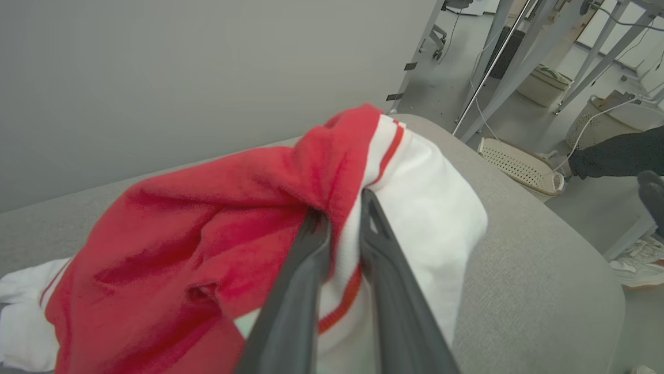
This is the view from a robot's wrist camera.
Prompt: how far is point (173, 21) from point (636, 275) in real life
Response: ~166.9 centimeters.

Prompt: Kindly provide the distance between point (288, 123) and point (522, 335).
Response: ~56.5 centimeters.

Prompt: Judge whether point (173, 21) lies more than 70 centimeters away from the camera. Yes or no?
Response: No.

